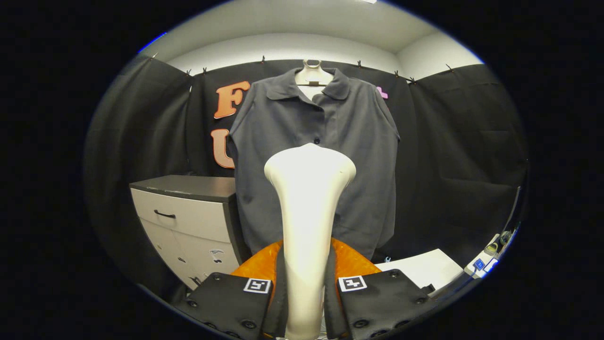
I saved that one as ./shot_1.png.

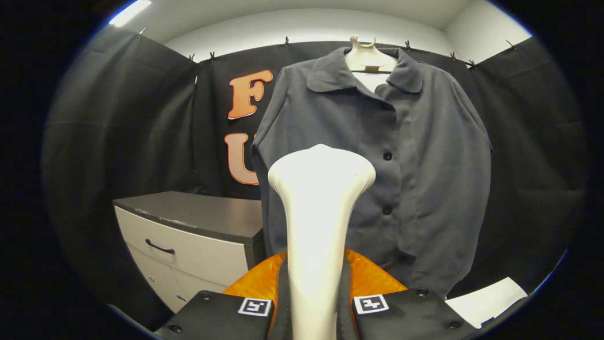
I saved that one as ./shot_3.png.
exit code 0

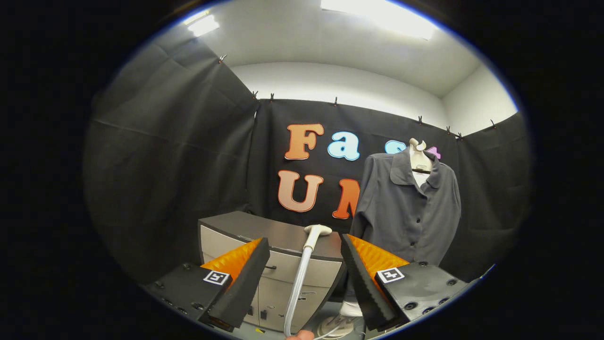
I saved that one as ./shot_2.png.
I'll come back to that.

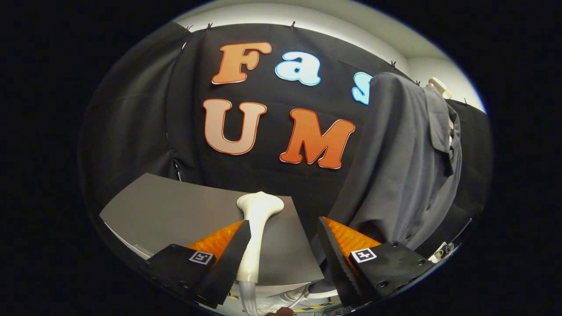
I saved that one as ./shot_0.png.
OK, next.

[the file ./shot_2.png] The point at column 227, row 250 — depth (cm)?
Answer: approx. 45.7 centimetres
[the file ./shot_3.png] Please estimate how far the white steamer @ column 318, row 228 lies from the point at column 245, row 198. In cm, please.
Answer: approx. 107.2 centimetres
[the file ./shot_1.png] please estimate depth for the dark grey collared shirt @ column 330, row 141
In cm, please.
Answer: approx. 38.2 centimetres
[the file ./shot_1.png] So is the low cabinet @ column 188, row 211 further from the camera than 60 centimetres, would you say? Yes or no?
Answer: no
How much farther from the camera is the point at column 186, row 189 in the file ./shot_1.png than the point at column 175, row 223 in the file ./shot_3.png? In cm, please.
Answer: 5.9 centimetres
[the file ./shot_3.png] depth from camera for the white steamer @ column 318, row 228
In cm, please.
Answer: approx. 11.9 centimetres
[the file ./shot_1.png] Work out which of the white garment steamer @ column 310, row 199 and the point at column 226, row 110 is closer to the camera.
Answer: the white garment steamer @ column 310, row 199
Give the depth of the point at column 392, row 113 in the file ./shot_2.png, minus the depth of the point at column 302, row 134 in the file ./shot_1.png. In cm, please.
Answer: 77.5 centimetres
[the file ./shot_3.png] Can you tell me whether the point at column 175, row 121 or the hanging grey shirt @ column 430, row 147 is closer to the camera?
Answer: the hanging grey shirt @ column 430, row 147
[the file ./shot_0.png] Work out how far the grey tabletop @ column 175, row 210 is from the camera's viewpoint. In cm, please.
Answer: approx. 27.7 centimetres
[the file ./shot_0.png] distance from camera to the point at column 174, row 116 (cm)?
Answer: approx. 63.1 centimetres
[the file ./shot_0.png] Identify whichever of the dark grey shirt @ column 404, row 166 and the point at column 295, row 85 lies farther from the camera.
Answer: the point at column 295, row 85
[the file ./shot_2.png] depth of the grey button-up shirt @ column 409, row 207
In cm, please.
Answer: approx. 43.7 centimetres
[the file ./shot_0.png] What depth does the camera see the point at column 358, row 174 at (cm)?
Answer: approx. 18.0 centimetres
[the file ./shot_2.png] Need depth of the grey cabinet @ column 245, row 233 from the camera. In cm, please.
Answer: approx. 49.6 centimetres
